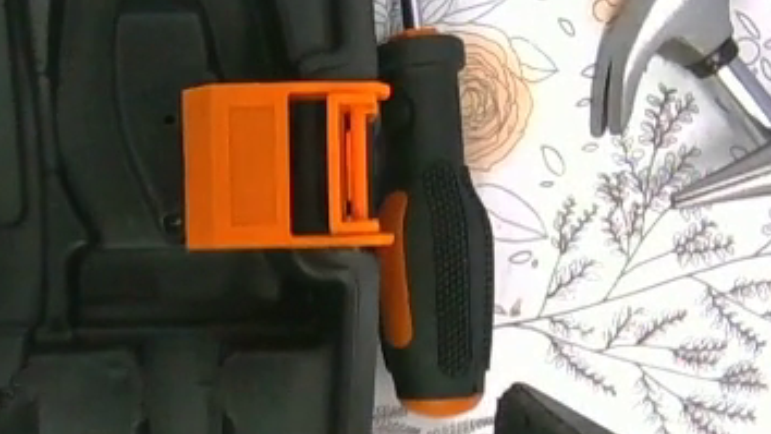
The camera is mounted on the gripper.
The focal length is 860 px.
If this photo were printed as a transparency, would the orange plastic latch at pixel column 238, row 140 appear on the right or left when viewed face-down? Return JSON. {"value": "right"}
Sorting detections by x descending, would the orange plastic latch come before or after an object sitting exactly at the image centre? Return JSON. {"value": "after"}
